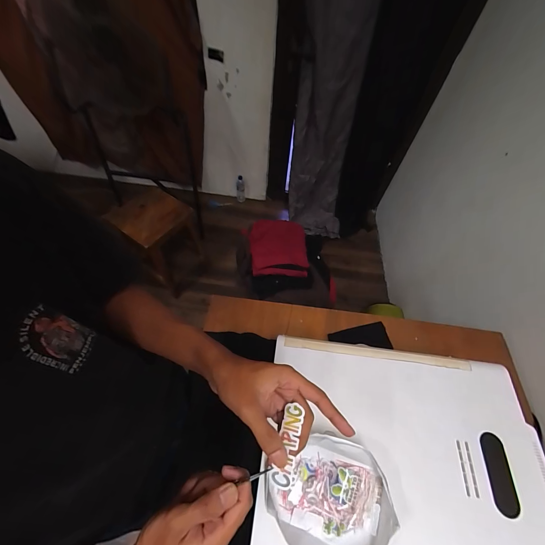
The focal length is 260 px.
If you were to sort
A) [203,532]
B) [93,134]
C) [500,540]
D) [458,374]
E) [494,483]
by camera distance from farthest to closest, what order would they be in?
[93,134]
[458,374]
[494,483]
[500,540]
[203,532]

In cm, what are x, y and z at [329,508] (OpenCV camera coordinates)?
(9.3, 38.6, 42.2)

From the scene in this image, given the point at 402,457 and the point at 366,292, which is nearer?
the point at 402,457

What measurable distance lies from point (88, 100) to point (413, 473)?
5.884 ft

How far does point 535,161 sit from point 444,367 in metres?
1.388

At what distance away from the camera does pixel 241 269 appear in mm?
1179

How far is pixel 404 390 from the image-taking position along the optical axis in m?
0.538

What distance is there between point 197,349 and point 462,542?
524mm

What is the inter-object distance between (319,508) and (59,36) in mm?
1789

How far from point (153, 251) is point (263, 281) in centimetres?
62.6

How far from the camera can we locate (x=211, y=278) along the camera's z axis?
180.6 cm

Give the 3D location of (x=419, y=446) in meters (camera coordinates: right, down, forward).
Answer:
(0.281, 0.331, 0.491)

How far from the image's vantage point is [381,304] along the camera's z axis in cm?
154.4

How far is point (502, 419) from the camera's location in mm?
504

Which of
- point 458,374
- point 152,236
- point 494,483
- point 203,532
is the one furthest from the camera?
point 152,236

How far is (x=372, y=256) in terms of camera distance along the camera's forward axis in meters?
1.957

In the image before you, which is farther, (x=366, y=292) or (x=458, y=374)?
(x=366, y=292)

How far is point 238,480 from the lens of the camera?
277 millimetres

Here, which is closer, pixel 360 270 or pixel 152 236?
pixel 152 236

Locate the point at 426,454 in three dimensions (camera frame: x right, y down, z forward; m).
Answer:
(0.287, 0.342, 0.483)

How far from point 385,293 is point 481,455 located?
1.408 metres

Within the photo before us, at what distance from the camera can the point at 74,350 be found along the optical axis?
263 mm

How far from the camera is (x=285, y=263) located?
106.6 centimetres
